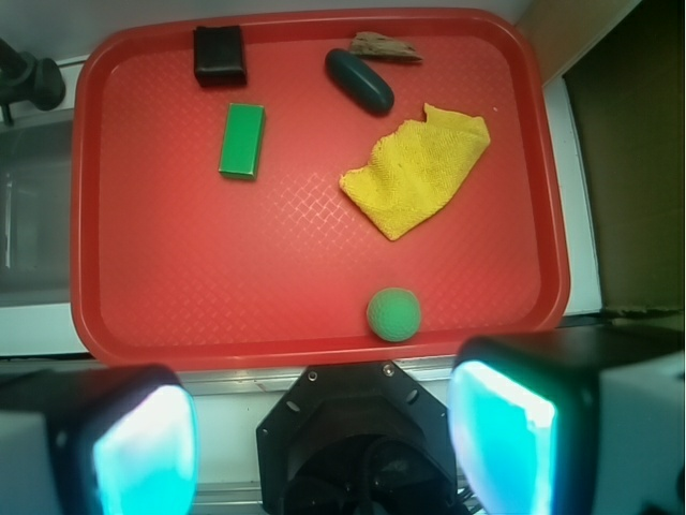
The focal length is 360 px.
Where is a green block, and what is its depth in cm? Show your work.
Pixel: (242, 141)
Opposite edges: (237, 178), (247, 104)
Apparent size = √((247 − 237)² + (178 − 104)²) = 75 px
True size ≈ 6.3 cm
Distance from the camera = focal length × true size / apparent size = 360 × 6.3 / 75 = 30.2 cm
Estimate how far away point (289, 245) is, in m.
0.285
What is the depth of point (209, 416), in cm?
27.8
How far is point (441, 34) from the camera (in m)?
0.302
